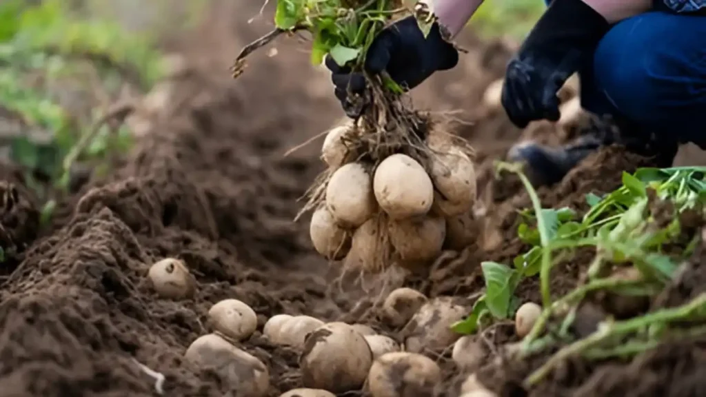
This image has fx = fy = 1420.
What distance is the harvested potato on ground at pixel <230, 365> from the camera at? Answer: 138 cm.
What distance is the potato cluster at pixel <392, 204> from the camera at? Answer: 145 cm.
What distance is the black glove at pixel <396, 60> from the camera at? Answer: 150 cm.
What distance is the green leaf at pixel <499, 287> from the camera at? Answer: 138 cm.
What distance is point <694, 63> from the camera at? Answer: 155 cm.
